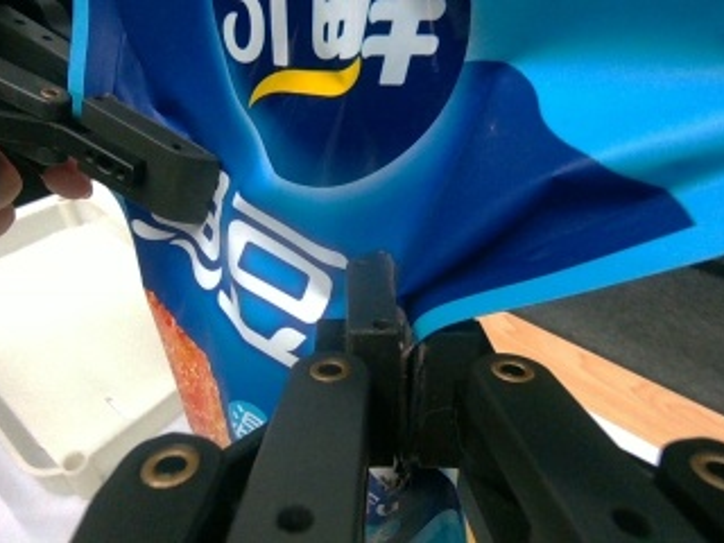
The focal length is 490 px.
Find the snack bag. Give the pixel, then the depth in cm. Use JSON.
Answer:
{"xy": [374, 148], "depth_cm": 11.3}

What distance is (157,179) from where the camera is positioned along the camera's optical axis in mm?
135

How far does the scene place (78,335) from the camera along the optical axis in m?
0.438

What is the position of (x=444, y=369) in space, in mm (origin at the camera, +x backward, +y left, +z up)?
(-83, -14, -16)

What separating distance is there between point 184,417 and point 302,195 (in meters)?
0.308

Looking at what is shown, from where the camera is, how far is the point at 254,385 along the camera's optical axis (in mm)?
152

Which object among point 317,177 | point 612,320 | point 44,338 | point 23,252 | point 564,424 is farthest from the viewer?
point 612,320

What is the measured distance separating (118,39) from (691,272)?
187.7 cm

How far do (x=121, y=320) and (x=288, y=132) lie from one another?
1.315ft

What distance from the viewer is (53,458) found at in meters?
0.344

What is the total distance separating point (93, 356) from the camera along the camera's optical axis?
42.1 centimetres

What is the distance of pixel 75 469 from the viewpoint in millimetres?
302

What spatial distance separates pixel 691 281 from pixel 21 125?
6.063ft

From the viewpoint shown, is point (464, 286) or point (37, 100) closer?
point (464, 286)

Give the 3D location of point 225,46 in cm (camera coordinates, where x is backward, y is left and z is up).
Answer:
(-12.6, 3.6, 5.9)

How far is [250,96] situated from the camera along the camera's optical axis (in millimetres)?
127

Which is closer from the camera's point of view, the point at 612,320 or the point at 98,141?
the point at 98,141

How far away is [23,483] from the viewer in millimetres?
330
